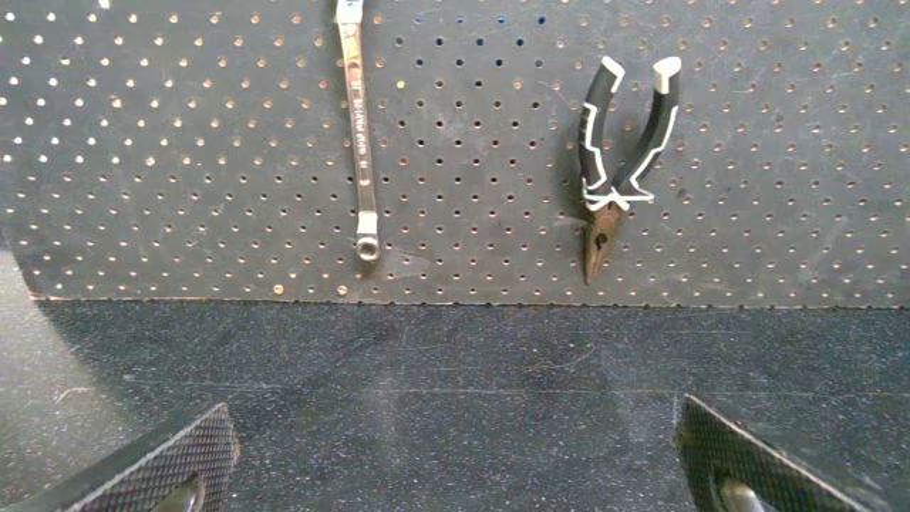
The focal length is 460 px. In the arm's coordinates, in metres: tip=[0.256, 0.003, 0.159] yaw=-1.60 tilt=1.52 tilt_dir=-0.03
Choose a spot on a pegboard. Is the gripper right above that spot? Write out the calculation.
Pegboard: pixel (178, 171)
Where the gripper would land: below the picture
Error right in the picture ≈ -0.210 m
Error up in the picture ≈ 0.241 m
Picture right, in the arm's axes = (cos(yaw), sin(yaw)) = (cos(-1.60), sin(-1.60)) = (-0.029, -1.000)
Picture up, in the arm's axes = (-sin(yaw), cos(yaw)) = (1.000, -0.029)
Move = error right · picture right + error up · picture up = -0.210 · (-0.029, -1.000) + 0.241 · (1.000, -0.029) = (0.247, 0.203) m
Goal = tip + move = (0.256, 0.003) + (0.247, 0.203) = (0.503, 0.206) m
Distance to move = √(0.247² + 0.203²) = 0.320 m
Lined up (within 0.02 m)? 0.320 ≥ 0.02, so no
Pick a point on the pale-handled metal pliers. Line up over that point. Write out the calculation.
Pale-handled metal pliers: pixel (607, 192)
Where the gripper would land: below the picture
Error right in the picture ≈ 0.095 m
Error up in the picture ≈ 0.233 m
Picture right, in the arm's axes = (cos(yaw), sin(yaw)) = (cos(-1.60), sin(-1.60)) = (-0.029, -1.000)
Picture up, in the arm's axes = (-sin(yaw), cos(yaw)) = (1.000, -0.029)
Move = error right · picture right + error up · picture up = 0.095 · (-0.029, -1.000) + 0.233 · (1.000, -0.029) = (0.230, -0.102) m
Goal = tip + move = (0.256, 0.003) + (0.230, -0.102) = (0.486, -0.099) m
Distance to move = √(0.230² + (-0.102)²) = 0.252 m
Lined up already (within 0.02 m)? 0.252 ≥ 0.02, so no
